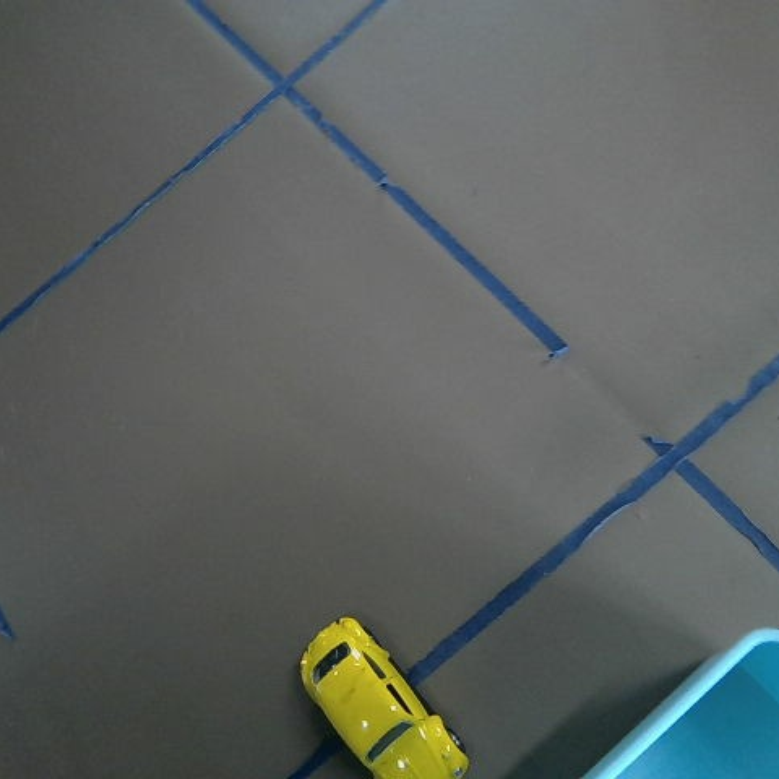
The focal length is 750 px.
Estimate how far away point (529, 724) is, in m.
0.41
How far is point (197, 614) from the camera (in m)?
0.47
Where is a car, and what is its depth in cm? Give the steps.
Location: (385, 723)
Edges: (344, 742), (409, 689)
Size in the image = sqrt((409 - 344)**2 + (742 - 689)**2) = 84 px
Real size ~ 4.4 cm
Distance = focal length * real size / size in the image = 750 * 4.4 / 84 = 39.3 cm
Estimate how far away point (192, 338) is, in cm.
53.5
